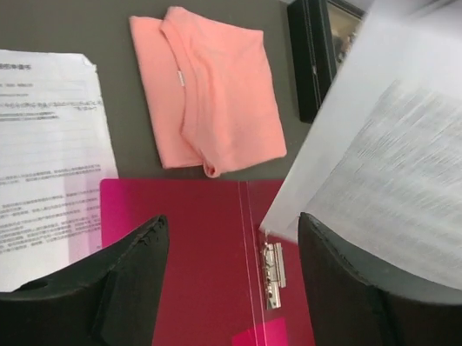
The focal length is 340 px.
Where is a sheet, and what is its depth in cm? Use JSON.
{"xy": [30, 153], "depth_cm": 37.4}
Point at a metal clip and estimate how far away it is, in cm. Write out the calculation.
Location: (272, 255)
Edge pixels: (272, 244), (276, 308)
Span in the image = sqrt((276 - 272)^2 + (308 - 244)^2) = 64 px
Real span ≈ 10.1 cm
Distance = focal length * real span / span in the image = 340 * 10.1 / 64 = 53.7 cm
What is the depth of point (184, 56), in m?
0.502
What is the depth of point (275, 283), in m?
0.540
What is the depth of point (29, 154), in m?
0.373
